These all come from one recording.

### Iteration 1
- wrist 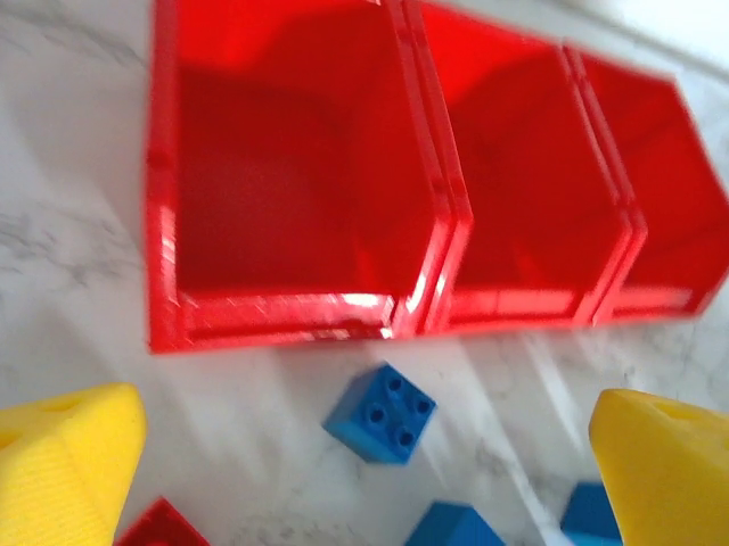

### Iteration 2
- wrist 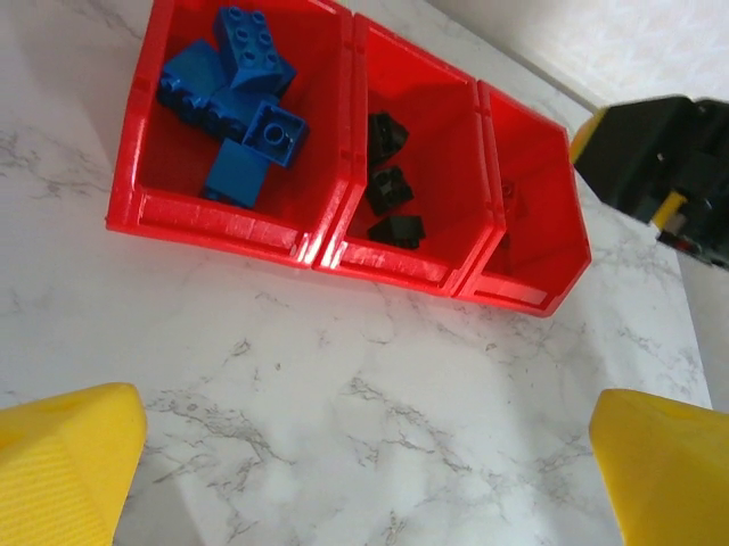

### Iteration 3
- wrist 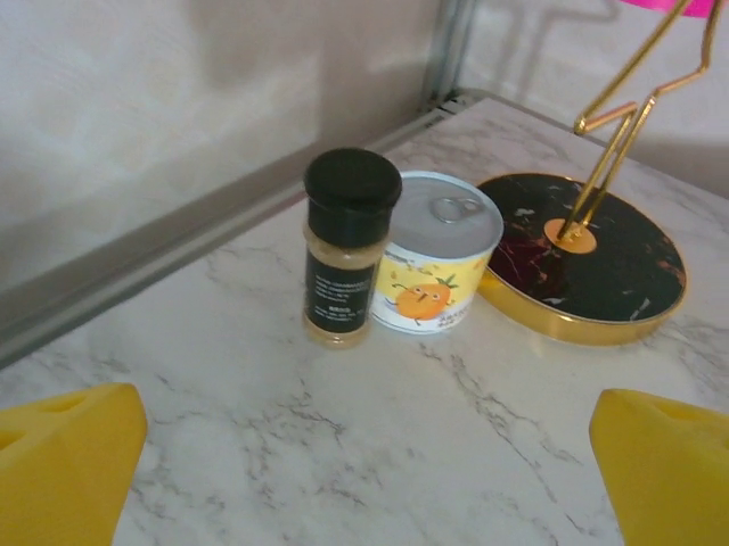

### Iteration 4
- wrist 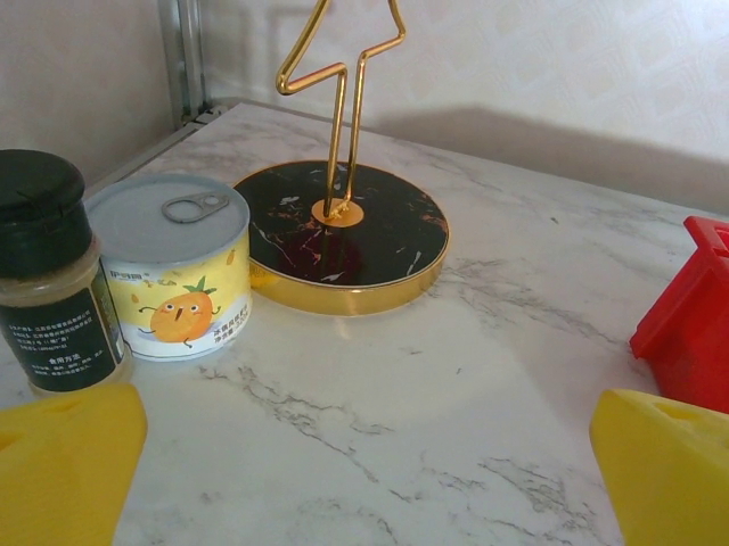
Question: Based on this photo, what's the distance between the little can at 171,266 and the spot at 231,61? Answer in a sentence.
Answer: The segment joining the little can at 171,266 and the spot at 231,61 has a length of 379 mm.

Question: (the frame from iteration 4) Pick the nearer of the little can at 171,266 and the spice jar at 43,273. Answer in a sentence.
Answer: In the comparison between the little can at 171,266 and the spice jar at 43,273, the closer to the camera is the spice jar.

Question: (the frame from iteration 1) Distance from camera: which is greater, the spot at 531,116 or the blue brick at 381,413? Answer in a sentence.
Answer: Seen from the camera, of the spot at 531,116 and the blue brick at 381,413 the further one is the spot at 531,116.

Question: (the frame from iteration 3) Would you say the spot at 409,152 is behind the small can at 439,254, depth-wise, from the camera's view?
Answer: yes

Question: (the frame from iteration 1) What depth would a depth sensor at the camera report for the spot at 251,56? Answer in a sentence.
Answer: The camera's distance to the spot at 251,56 comes out to 252 mm.

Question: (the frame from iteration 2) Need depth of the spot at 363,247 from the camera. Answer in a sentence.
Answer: The camera sees the spot at 363,247 at a depth of 296 mm.

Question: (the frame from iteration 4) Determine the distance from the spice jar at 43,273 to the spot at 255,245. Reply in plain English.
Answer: Straight-line distance, the spice jar at 43,273 to the spot at 255,245: 128 mm.

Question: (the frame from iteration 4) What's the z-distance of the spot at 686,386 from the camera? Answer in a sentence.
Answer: Relative to the camera, the spot at 686,386 sits at a depth of 222 mm.

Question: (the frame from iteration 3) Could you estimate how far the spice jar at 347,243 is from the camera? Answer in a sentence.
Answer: The spice jar at 347,243 sits 190 mm from the camera.

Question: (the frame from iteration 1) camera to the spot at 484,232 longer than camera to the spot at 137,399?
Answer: yes

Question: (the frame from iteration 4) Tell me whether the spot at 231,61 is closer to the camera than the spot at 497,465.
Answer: no

